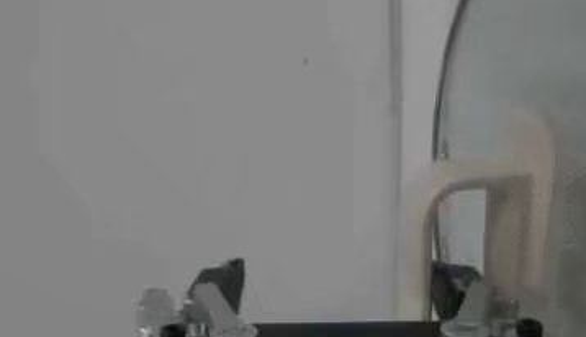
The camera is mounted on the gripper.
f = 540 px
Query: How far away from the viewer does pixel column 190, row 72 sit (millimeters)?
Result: 383 millimeters.
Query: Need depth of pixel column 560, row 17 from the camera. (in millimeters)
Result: 196 millimeters.
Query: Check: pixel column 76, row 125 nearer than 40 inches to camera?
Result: Yes.
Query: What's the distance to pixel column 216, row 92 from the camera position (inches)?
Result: 15.3 inches.
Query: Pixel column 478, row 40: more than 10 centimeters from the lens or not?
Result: Yes.
